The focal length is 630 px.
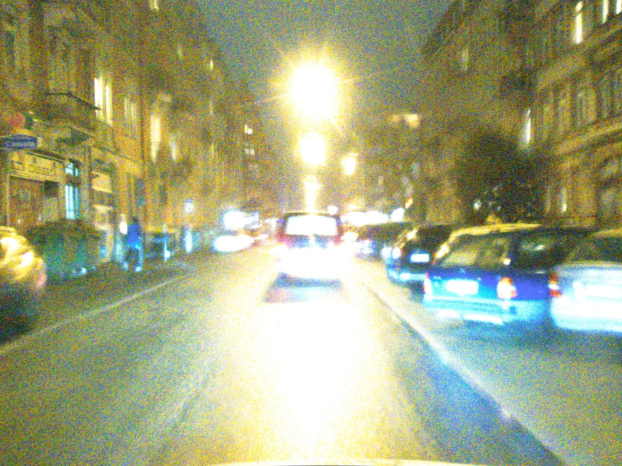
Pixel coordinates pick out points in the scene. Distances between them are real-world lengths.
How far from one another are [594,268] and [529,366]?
4.32ft

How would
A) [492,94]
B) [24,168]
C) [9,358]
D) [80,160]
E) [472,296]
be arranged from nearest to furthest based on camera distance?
[9,358] → [472,296] → [24,168] → [80,160] → [492,94]

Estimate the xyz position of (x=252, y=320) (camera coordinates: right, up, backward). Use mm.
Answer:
(-955, -1373, -10313)

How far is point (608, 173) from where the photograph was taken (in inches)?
1009

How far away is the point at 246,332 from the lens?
29.9ft

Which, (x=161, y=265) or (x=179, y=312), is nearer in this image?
(x=179, y=312)

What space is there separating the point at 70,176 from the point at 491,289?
56.4ft

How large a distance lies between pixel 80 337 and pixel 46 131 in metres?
12.6

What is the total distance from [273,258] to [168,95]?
722 inches

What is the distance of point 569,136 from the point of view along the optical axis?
93.3 ft

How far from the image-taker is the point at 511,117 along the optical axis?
37061mm

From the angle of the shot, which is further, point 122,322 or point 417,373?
point 122,322

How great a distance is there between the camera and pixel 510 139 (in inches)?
1229

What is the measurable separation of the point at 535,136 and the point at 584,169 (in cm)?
587

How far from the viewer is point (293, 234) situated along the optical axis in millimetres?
16770

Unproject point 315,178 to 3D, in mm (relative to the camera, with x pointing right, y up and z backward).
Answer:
(481, 5427, -64867)

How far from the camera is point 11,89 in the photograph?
17.1 meters

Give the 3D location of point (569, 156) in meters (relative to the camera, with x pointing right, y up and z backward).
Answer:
(11.82, 3.33, -28.52)

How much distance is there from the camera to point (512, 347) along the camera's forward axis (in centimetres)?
792

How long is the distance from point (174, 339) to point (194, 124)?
3119 centimetres

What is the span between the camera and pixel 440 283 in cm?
897

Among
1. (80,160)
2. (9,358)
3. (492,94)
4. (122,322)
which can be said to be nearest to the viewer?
(9,358)
